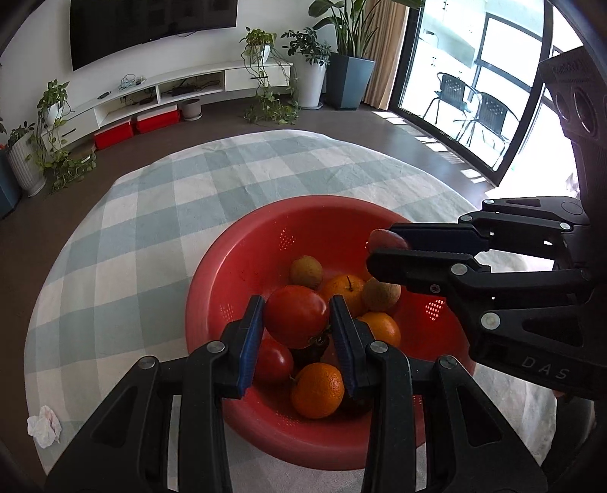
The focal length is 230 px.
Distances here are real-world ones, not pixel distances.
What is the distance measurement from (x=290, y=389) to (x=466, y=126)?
2566 millimetres

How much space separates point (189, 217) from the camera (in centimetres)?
24.3

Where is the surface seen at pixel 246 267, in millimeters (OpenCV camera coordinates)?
(-37, 18, 170)

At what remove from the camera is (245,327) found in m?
0.09

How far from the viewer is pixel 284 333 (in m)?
0.10

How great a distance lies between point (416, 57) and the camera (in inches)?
66.48

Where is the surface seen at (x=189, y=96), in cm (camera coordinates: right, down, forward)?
(-78.0, -106.1, 133.1)

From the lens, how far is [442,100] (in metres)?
1.73

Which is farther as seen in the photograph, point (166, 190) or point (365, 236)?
point (166, 190)

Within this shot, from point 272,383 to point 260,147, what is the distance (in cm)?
33.3

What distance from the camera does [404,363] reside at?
0.06 meters

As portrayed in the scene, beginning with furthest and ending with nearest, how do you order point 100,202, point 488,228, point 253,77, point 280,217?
point 253,77, point 100,202, point 280,217, point 488,228

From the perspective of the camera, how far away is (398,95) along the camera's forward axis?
2.00 meters

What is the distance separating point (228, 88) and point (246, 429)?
1.83 m

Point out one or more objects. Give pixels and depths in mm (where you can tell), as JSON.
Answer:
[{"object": "red tomato", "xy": [296, 316], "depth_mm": 102}, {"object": "red colander bowl", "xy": [242, 265], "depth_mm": 167}, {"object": "crumpled white tissue", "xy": [43, 425]}]

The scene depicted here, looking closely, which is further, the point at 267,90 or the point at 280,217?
the point at 267,90

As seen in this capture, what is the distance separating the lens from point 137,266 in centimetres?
19.3

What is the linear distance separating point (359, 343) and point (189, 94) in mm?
1866
